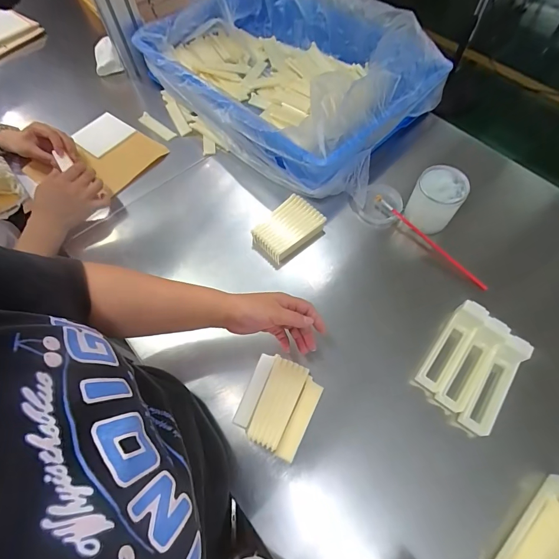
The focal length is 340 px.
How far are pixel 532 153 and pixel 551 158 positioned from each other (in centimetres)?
10.1

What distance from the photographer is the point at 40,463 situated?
197 millimetres

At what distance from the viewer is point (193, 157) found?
747mm

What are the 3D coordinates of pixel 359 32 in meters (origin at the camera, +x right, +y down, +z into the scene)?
(0.188, -0.580, 0.793)

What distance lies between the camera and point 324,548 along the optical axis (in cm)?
84.9

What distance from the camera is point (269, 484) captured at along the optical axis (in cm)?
93.9

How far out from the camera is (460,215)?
210.4 cm

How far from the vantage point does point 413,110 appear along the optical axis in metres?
0.706

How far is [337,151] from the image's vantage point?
0.590 meters

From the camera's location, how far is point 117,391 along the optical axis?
0.263m

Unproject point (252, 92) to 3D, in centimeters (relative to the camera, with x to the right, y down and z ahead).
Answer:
(-6.5, -44.6, 80.5)

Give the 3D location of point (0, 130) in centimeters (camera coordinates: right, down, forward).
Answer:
(-59.2, -31.5, 71.4)

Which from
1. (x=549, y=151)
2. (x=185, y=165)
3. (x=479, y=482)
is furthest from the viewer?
(x=549, y=151)

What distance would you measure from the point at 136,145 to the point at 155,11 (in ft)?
1.677

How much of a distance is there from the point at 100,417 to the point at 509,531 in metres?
0.504

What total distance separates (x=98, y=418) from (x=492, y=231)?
7.631 ft

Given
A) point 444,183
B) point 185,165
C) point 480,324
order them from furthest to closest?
1. point 185,165
2. point 444,183
3. point 480,324

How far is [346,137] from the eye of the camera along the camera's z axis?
596 millimetres

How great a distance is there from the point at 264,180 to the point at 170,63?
1.099 ft

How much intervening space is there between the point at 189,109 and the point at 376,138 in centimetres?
43.6

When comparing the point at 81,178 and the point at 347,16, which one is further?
the point at 347,16

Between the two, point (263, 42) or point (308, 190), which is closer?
point (308, 190)
